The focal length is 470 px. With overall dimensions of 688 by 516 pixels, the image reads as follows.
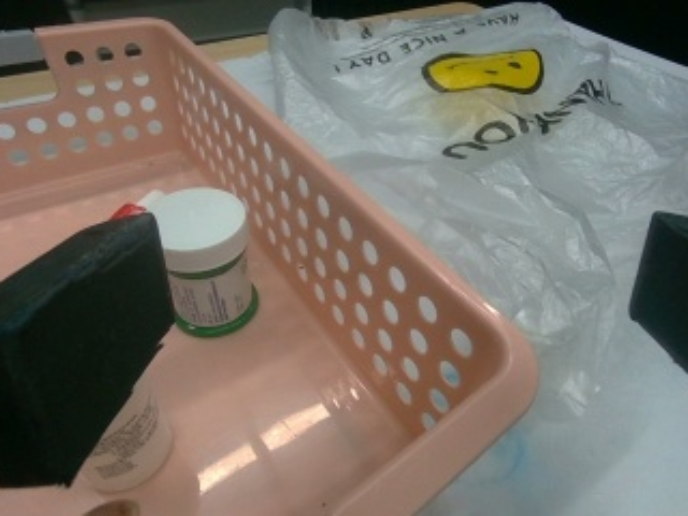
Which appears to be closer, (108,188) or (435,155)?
(108,188)

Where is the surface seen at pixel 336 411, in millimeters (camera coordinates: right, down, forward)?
(-3, 62, 190)

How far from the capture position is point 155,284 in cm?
8.2

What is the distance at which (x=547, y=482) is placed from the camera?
0.563 feet

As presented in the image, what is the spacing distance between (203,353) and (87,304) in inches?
5.92

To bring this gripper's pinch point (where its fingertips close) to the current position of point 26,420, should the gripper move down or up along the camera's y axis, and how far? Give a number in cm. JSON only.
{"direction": "down", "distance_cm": 2.3}

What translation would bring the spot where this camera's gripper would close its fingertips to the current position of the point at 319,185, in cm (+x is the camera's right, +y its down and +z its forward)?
(-2.2, -2.2, 6.8)

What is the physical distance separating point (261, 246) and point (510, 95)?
0.747 feet

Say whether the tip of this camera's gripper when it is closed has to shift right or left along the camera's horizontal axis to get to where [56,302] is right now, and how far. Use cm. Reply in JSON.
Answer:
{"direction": "left", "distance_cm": 4.8}

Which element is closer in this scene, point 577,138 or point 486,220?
point 486,220

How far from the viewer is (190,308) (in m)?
0.202

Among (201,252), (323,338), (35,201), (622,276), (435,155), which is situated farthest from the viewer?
(435,155)

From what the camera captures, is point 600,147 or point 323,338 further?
point 600,147

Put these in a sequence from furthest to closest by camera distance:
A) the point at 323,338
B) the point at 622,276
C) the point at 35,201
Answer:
the point at 35,201 > the point at 622,276 > the point at 323,338

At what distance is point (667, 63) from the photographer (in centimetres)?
47.4

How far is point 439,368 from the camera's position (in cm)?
14.7

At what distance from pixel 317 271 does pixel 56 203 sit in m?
0.177

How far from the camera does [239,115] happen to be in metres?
0.218

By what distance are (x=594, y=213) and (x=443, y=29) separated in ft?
0.813

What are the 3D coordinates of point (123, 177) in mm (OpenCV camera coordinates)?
(-137, -50, 301)

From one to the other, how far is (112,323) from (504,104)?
1.105 ft

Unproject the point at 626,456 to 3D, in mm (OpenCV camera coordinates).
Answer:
(113, 80, 178)

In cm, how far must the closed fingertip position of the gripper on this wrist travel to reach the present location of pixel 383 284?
5.4

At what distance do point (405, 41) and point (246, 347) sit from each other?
1.070 ft

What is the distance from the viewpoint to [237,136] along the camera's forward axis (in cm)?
22.9

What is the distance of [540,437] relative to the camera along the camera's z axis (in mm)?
184

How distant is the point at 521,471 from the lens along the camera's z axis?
0.573ft
